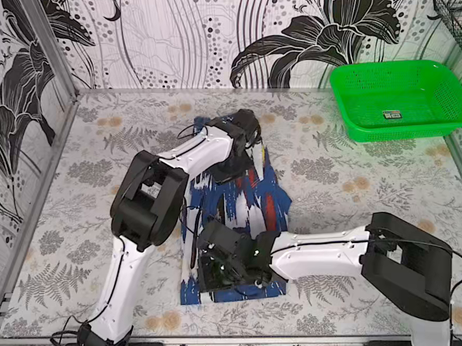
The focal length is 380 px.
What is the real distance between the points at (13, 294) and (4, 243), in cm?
14.5
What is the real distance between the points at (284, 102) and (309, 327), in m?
0.643
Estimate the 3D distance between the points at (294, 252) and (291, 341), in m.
0.315
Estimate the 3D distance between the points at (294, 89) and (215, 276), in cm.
70.8
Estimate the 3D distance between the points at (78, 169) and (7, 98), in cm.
25.6
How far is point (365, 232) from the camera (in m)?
0.521
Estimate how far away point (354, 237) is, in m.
0.521
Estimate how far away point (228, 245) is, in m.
0.677
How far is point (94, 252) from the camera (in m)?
0.908
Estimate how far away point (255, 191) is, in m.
0.979
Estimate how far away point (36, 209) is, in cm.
102.3
